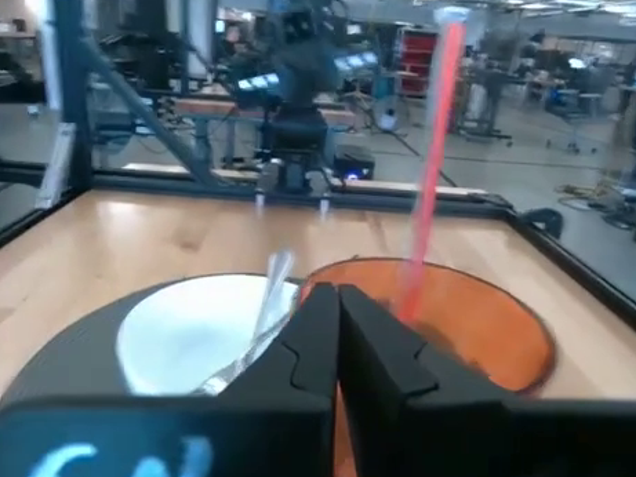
| 3D dist the spot at x=225, y=97 to the spot at x=507, y=441 | 1981 mm |
| camera range to the spot at x=225, y=97 | 1873 mm |
| depth reading for the spot at x=507, y=441 | 38 mm |
| nearest to cam (the spot at x=632, y=102|the spot at x=68, y=142) | the spot at x=68, y=142 |
| the spot at x=82, y=375 depth | 344 mm |
